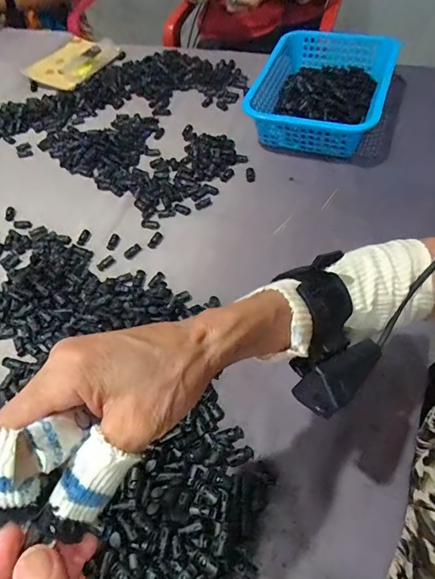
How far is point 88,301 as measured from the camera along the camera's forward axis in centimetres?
54.6

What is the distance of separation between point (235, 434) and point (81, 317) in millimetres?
246

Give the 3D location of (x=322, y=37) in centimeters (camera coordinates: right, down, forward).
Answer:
(20.6, -49.8, 79.2)

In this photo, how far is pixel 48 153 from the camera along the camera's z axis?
2.547 feet

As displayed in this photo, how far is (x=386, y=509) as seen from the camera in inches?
15.40

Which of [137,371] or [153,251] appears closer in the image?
[137,371]

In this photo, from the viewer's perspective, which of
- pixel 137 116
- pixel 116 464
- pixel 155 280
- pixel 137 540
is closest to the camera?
pixel 116 464

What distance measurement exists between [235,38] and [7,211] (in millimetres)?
768

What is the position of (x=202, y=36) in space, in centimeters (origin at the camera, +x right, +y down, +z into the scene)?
(-4.2, -71.1, 112.7)

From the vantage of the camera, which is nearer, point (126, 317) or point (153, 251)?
point (126, 317)

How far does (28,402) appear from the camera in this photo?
171 millimetres

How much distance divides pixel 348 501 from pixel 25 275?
0.488 meters

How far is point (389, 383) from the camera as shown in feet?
1.521

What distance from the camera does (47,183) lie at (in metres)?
0.729

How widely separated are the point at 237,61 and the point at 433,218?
29.89 inches

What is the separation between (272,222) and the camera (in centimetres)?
66.3

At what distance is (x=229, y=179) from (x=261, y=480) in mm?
468

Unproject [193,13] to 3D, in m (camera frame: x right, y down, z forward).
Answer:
(-0.061, -0.707, 1.029)

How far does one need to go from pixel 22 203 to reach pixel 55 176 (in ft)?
0.261

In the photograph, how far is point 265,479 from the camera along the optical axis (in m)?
0.416

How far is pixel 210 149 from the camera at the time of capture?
2.353 ft

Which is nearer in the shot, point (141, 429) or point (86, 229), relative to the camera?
point (141, 429)

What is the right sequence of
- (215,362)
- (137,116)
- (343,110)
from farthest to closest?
(137,116) > (343,110) > (215,362)
